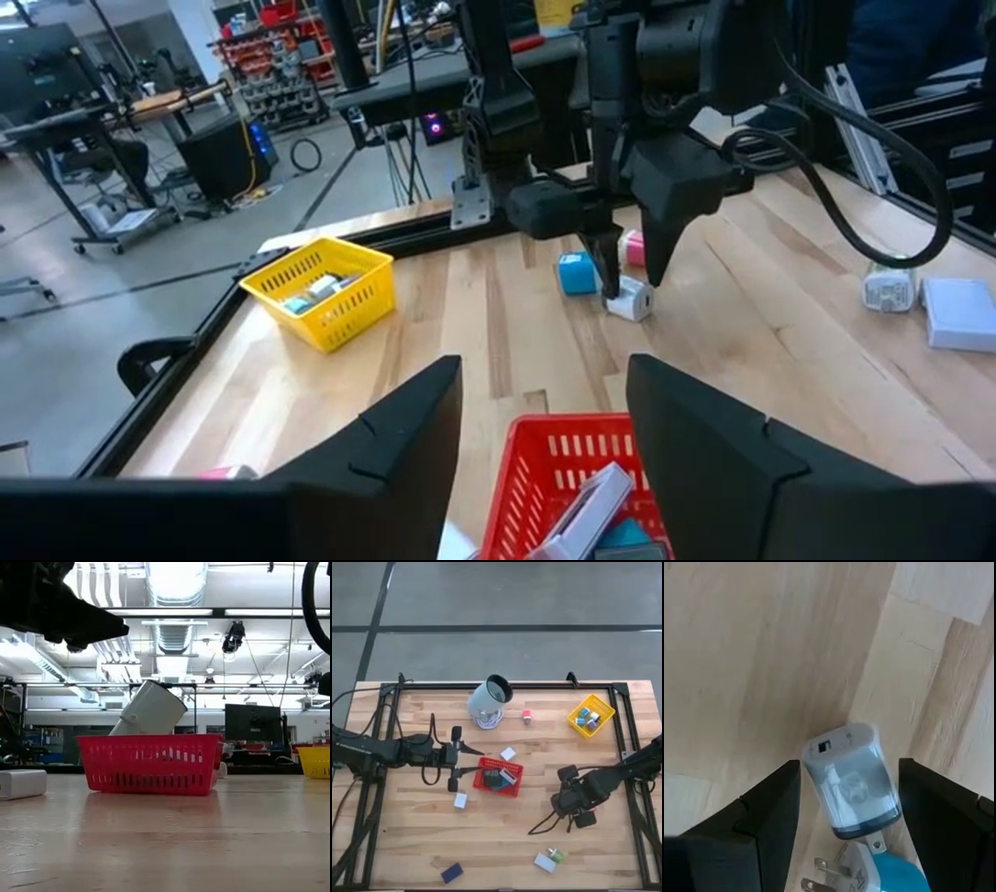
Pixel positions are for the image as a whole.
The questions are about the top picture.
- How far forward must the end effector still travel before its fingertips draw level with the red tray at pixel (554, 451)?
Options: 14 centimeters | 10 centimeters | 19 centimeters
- 14 centimeters
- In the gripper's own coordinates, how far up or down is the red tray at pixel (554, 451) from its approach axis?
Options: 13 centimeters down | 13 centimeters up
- 13 centimeters down
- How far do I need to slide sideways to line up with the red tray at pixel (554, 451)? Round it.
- 2 centimeters right
